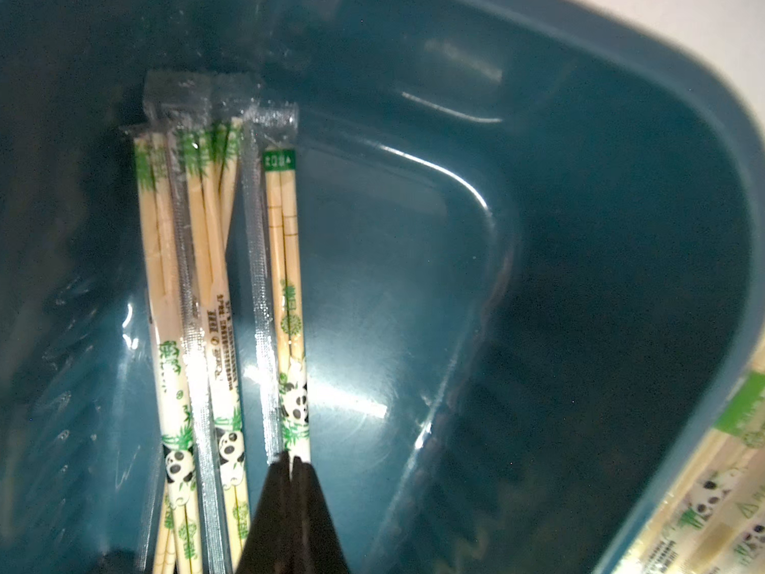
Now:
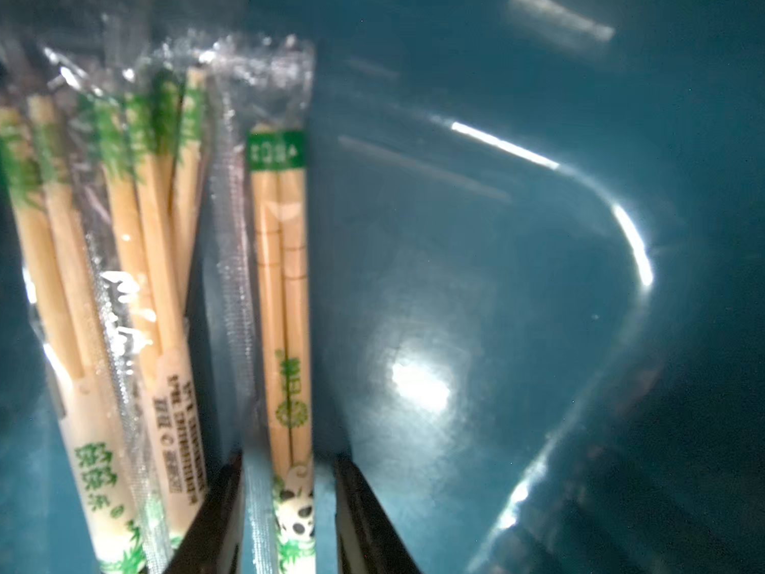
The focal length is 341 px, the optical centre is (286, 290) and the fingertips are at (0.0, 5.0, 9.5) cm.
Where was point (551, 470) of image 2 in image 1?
[459, 362]
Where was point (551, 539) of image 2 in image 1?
[461, 407]
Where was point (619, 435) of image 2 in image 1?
[493, 329]
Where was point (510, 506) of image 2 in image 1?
[436, 393]
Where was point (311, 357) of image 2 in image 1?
[301, 286]
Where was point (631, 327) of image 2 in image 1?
[493, 261]
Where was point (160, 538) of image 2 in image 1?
[206, 417]
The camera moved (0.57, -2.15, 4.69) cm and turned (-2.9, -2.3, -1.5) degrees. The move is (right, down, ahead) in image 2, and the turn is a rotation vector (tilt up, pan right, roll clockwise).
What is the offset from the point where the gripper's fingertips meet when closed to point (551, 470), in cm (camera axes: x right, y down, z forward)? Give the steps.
Same point in image 1: (459, 362)
Lens distortion: small
With the camera's turn undone = (459, 362) rotated by (2.9, 2.3, 1.5) degrees = (473, 350)
Parallax in y = 350 − 470 = -120 px
Pixels from centre = 350 − 290 = 60 px
Depth = (focal length × move down − pixels from centre × move ahead) ÷ parallax = (341 × (-2.15) − 60 × 4.69) ÷ (-120) = (-733.15 − 281.4) ÷ (-120) = -1014.55 ÷ (-120) = 8.5 cm
Right of the camera ≈ 6.7 cm
Down from the camera ≈ 4.2 cm
From the fingertips = (right, down, depth) − fingertips = (6.7, 4.2, 8.5) − (0.0, 5.0, 9.5) = (6.7, -0.8, -1.0) cm
Is that point where the fingertips would close? no
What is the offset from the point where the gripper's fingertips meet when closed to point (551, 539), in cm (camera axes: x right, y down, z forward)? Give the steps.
Same point in image 1: (461, 407)
Lens distortion: small
With the camera's turn undone = (461, 407) rotated by (2.9, 2.3, 1.5) degrees = (473, 395)
Parallax in y = 395 − 539 = -144 px
Pixels from centre = 395 − 290 = 105 px
Depth = (focal length × move down − pixels from centre × move ahead) ÷ parallax = (341 × (-2.15) − 105 × 4.69) ÷ (-144) = (-733.15 − 492.45) ÷ (-144) = -1225.6 ÷ (-144) = 8.5 cm
Right of the camera ≈ 6.6 cm
Down from the camera ≈ 5.8 cm
From the fingertips = (right, down, depth) − fingertips = (6.6, 5.8, 8.5) − (0.0, 5.0, 9.5) = (6.6, 0.8, -1.0) cm
Is that point where the fingertips would close? no
